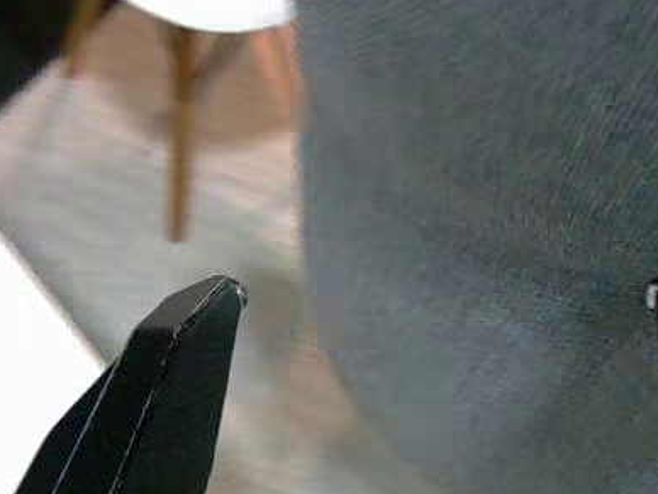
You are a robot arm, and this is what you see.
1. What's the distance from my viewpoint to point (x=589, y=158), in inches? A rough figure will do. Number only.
4
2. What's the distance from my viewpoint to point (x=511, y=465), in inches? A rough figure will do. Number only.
8
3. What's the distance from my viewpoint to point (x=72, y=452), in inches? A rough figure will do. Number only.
3
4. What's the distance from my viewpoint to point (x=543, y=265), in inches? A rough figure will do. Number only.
5
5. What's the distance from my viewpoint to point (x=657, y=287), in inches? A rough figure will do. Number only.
4
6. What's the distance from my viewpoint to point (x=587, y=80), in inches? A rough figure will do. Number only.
3
